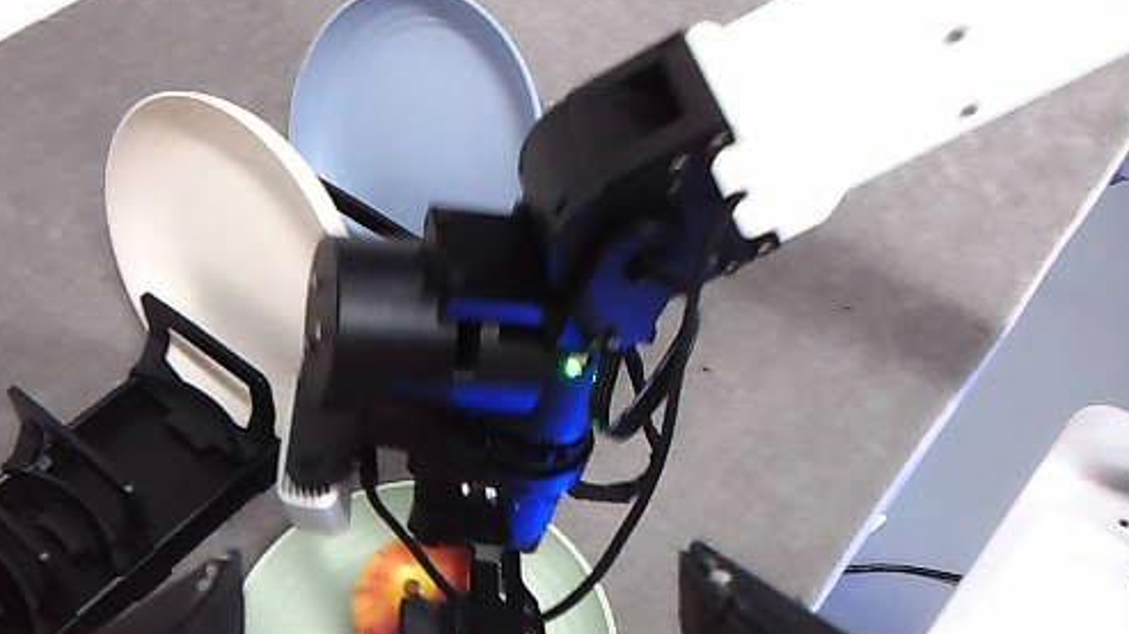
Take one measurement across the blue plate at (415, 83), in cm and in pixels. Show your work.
Actual span ≈ 15.1 cm
Opposite edges: (369, 209), (473, 1)
Apparent span = √((473 − 369)² + (209 − 1)²) = 233 px
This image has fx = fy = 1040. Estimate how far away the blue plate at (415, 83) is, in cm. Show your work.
Distance from the camera = focal length × actual span ÷ apparent span = 1040 × 15.1 ÷ 233 = 67.4 cm
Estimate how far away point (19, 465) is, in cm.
59.4
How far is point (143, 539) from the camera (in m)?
0.563
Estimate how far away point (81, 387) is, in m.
0.663
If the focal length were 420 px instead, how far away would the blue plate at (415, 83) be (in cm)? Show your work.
Distance from the camera = focal length × actual span ÷ apparent span = 420 × 15.1 ÷ 233 = 27.2 cm
